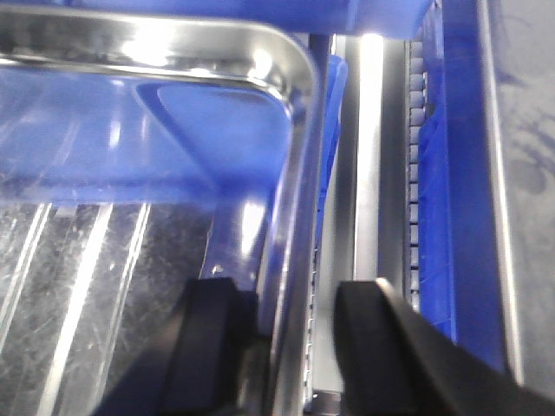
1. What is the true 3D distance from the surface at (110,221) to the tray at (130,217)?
roughly 1.1 cm
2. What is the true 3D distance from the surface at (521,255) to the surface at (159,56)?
roughly 14.1 cm
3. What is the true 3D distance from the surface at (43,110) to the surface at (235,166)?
roughly 8.8 cm
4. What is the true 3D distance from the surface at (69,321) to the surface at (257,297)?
roughly 14.9 cm
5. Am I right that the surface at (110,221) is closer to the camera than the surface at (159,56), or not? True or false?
false
